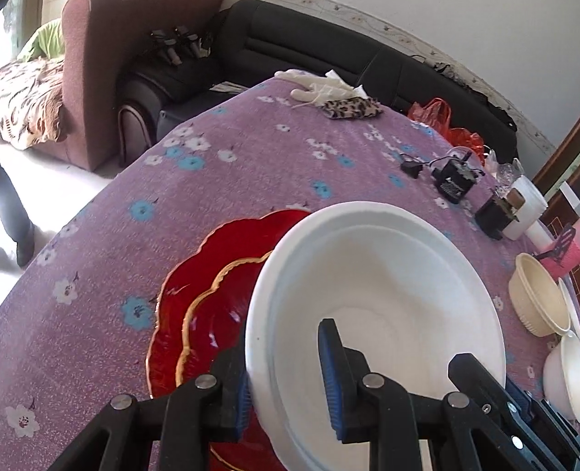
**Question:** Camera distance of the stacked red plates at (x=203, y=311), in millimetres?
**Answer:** Maybe 154 mm.

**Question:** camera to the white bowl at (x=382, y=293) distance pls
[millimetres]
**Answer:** Around 161 mm.

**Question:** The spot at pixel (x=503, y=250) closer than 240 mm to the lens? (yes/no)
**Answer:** no

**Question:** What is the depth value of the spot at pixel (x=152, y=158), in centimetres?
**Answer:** Looks like 25.2 cm.

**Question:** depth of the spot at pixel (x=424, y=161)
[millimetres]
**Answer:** Maybe 469 mm.

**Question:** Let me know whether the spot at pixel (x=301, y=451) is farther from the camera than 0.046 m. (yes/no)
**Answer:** yes

